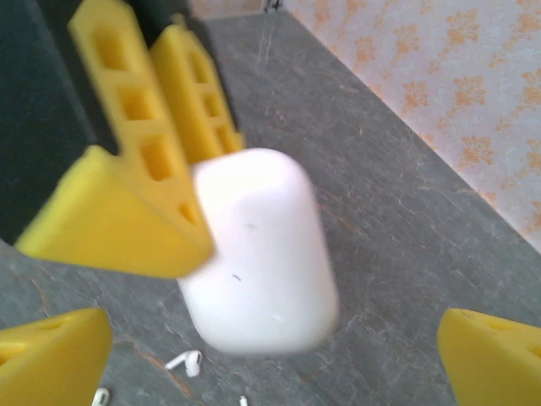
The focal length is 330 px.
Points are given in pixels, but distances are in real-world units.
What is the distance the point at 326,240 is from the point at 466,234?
0.722ft

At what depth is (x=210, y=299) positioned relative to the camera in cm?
8.8

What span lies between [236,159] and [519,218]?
59.2 centimetres

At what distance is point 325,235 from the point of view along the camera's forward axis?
0.426m

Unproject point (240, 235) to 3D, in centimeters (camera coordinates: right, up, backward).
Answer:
(-0.8, -0.9, -8.2)

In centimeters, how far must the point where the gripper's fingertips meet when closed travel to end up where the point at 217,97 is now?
7.2

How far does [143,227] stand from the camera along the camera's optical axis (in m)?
0.069

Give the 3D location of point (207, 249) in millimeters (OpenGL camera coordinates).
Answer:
(-16, -12, -81)

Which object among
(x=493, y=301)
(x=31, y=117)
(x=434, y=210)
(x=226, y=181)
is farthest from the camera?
(x=434, y=210)

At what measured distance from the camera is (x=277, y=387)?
315mm

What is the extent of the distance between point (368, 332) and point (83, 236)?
1.176 feet

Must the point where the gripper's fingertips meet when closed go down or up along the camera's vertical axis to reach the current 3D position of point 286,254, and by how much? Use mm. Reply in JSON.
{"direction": "up", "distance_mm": 22}

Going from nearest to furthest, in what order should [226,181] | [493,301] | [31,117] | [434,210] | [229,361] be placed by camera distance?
1. [31,117]
2. [226,181]
3. [229,361]
4. [493,301]
5. [434,210]

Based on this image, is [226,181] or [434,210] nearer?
[226,181]

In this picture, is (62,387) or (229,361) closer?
(62,387)

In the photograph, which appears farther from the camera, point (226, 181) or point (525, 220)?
point (525, 220)

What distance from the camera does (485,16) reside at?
1.534ft

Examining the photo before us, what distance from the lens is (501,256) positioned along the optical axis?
1.541ft

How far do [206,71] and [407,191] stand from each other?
0.458 meters

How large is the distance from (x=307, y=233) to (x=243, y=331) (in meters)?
0.032

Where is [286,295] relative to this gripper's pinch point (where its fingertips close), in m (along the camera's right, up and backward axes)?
(0.003, 0.011, 0.008)

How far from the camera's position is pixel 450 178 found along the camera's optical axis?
21.25 inches

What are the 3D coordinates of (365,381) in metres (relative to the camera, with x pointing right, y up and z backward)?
(0.094, -0.185, -0.334)

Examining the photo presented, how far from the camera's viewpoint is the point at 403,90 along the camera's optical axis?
60.8cm

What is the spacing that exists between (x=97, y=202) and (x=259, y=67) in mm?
593

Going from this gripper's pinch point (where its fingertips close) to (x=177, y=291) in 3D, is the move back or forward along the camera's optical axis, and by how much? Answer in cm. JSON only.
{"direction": "forward", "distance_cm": 25.3}

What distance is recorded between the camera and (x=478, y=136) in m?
0.529
